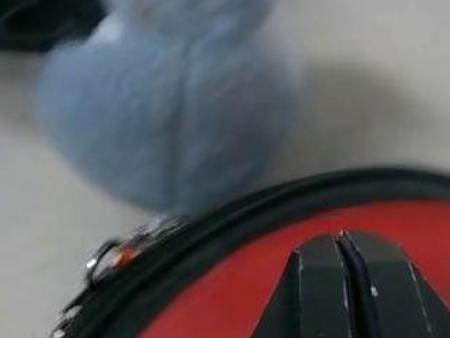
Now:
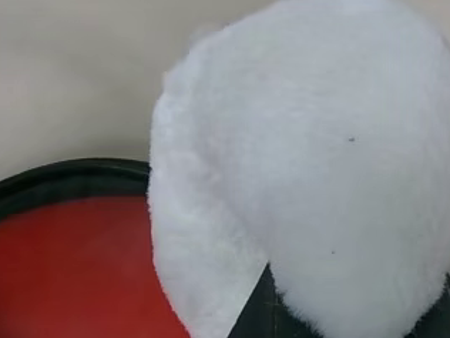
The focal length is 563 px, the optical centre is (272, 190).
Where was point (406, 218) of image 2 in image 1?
out of view
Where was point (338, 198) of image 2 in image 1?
out of view
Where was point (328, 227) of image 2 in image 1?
out of view
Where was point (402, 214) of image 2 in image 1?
out of view
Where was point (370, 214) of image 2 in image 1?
out of view
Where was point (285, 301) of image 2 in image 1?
moved
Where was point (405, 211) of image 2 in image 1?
out of view
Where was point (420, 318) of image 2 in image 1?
on the gripper
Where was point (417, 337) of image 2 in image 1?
on the gripper
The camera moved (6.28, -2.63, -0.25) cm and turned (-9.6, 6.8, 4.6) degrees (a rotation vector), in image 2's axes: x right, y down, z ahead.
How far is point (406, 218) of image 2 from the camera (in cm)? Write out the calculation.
Match in image 1: out of view, so can't triangulate
Estimated depth ≈ 6.5 cm
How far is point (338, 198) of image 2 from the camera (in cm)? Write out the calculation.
Match in image 1: out of view, so can't triangulate
Estimated depth ≈ 6.4 cm
